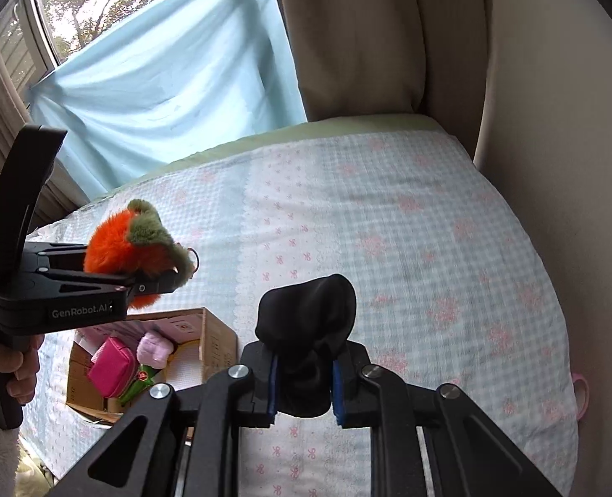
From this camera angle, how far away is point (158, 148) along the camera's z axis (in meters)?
0.943

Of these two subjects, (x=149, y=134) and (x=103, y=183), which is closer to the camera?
(x=149, y=134)

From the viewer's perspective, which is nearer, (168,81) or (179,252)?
(179,252)

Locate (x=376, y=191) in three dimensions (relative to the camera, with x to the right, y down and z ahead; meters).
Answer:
(0.137, -0.111, 0.479)

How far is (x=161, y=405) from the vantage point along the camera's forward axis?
55mm

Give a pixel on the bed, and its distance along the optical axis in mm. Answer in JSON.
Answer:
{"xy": [428, 243], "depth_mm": 395}

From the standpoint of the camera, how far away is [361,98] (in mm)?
657

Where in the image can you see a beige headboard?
[554,138]

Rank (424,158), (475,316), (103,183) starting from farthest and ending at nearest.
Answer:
(103,183), (424,158), (475,316)

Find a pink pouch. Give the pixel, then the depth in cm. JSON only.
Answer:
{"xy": [113, 367], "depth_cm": 30.0}

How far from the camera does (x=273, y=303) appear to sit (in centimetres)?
10.3

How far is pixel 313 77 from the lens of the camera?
2.040 feet

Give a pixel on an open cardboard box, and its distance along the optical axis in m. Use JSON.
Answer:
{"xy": [214, 340], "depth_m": 0.299}

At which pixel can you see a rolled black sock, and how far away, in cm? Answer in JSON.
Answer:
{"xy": [308, 331], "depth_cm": 9.4}

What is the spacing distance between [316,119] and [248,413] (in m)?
0.838

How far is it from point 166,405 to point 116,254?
120 mm

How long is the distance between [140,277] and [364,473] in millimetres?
327

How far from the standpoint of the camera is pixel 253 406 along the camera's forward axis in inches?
2.57

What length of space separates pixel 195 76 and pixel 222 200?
585mm

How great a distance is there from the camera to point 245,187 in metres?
0.577

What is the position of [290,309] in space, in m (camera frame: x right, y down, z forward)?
(-0.006, 0.024, 0.101)

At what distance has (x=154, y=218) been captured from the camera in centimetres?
16.1
